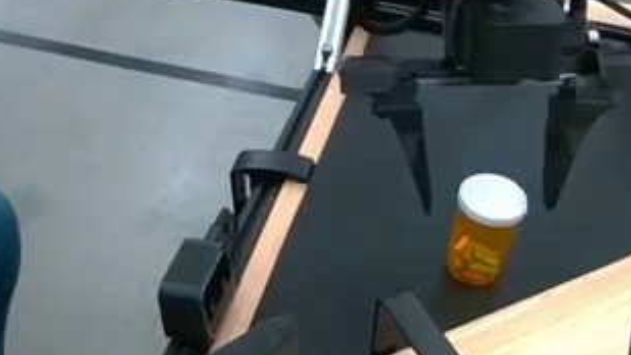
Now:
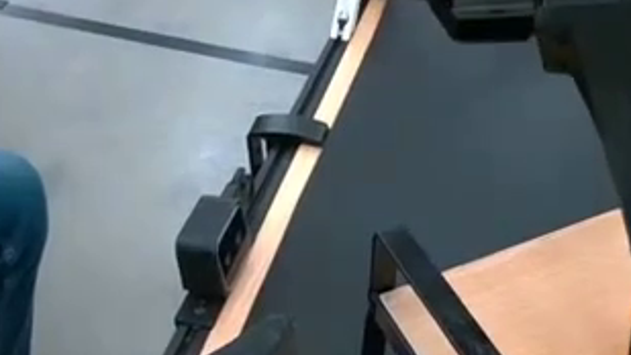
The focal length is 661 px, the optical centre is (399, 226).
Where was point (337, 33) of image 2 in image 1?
[321, 65]
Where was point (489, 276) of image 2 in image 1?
[492, 336]
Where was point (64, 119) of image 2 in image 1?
[37, 145]
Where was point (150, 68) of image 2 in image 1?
[125, 93]
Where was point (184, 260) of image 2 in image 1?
[167, 306]
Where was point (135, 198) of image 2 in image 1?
[110, 226]
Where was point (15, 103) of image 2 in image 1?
out of view
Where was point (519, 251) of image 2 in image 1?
[522, 308]
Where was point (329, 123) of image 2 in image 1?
[315, 158]
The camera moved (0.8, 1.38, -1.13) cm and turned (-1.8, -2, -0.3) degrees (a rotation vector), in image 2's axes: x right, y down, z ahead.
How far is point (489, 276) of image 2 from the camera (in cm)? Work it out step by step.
Same point in image 1: (492, 336)
Lens distortion: small
With the camera's turn undone = (492, 336) rotated by (1.8, 2, 0.3) degrees = (515, 316)
Parallax in y = 316 − 276 = 40 px
Pixels from centre = 316 − 226 = 90 px
Depth = (focal length × move down − pixels from centre × move ahead) / parallax = (661 × 1.38 − 90 × (-1.13)) / 40 = (912.18 − (-101.7)) / 40 = 1013.88 / 40 = 25.3 cm
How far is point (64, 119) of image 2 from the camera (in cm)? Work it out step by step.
Same point in image 1: (37, 145)
Lens distortion: small
With the camera's turn undone = (37, 145) rotated by (1.8, 2, 0.3) degrees = (65, 124)
Parallax in y = 124 − 119 = 5 px, too small to triangulate
Depth ≈ 185.4 cm
